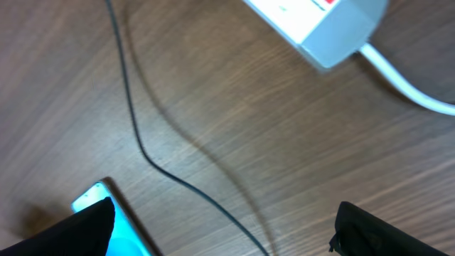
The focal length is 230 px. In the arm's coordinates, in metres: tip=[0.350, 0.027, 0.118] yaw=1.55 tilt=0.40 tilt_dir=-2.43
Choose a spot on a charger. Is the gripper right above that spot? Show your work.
Charger: at (328, 27)
Spot straight below the gripper: (262, 147)
Offset right in the picture ≈ 0.047 m
Offset up in the picture ≈ 0.096 m
Picture right, in the arm's axes = (cos(yaw), sin(yaw)) = (cos(1.55), sin(1.55)) = (0.021, 1.000)
Picture up, in the arm's axes = (-sin(yaw), cos(yaw)) = (-1.000, 0.021)
Move = offset right × picture right + offset up × picture up = 0.047 × (0.021, 1.000) + 0.096 × (-1.000, 0.021) = (-0.095, 0.049) m
Target = tip + move = (0.350, 0.027) + (-0.095, 0.049) = (0.255, 0.076) m
Distance to move = √((-0.095)² + 0.049²) = 0.107 m
Lined up (within 0.02 m)? 0.107 ≥ 0.02, so no
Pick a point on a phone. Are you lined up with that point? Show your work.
Phone: at (130, 242)
Spot straight below the gripper: (262, 147)
Offset right in the picture ≈ -0.149 m
Offset up in the picture ≈ -0.123 m
Picture right, in the arm's axes = (cos(yaw), sin(yaw)) = (cos(1.55), sin(1.55)) = (0.021, 1.000)
Picture up, in the arm's axes = (-sin(yaw), cos(yaw)) = (-1.000, 0.021)
Move = offset right × picture right + offset up × picture up = -0.149 × (0.021, 1.000) + (-0.123) × (-1.000, 0.021) = (0.120, -0.152) m
Target = tip + move = (0.350, 0.027) + (0.120, -0.152) = (0.470, -0.125) m
Distance to move = √(0.120² + (-0.152)²) = 0.194 m
Lined up (within 0.02 m)? 0.194 ≥ 0.02, so no
